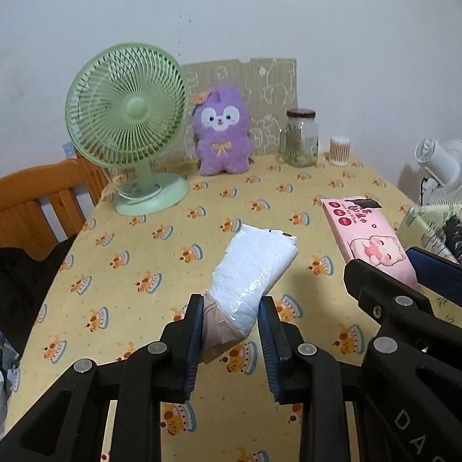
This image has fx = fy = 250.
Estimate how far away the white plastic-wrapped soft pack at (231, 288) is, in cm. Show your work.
Actual size: about 2.6 cm
Edges: (212, 277), (258, 304)
Size in the image = sqrt((258 - 212)^2 + (304 - 277)^2) = 53 px
Depth = focal length * actual size / size in the image = 250 * 2.6 / 53 = 12.3 cm
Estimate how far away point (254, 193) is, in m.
0.492
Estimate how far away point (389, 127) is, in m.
0.631
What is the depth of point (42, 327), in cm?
25.7
